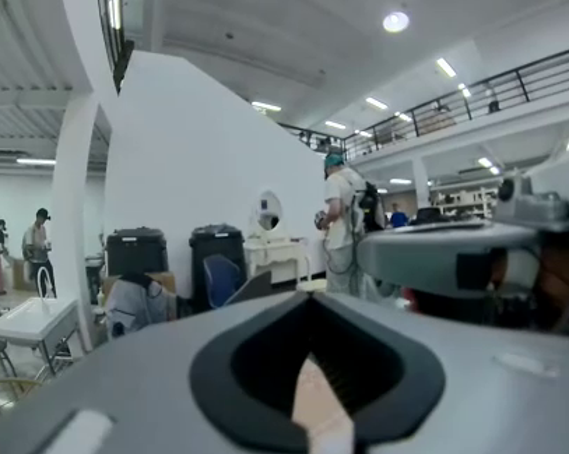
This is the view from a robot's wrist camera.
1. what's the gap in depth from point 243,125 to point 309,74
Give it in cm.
approximately 273 centimetres
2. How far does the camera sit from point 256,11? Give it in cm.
approximately 346 centimetres
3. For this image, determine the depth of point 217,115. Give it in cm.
approximately 286 centimetres
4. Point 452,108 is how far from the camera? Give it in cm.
approximately 356 centimetres
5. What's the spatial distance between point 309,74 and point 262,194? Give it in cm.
approximately 532 centimetres
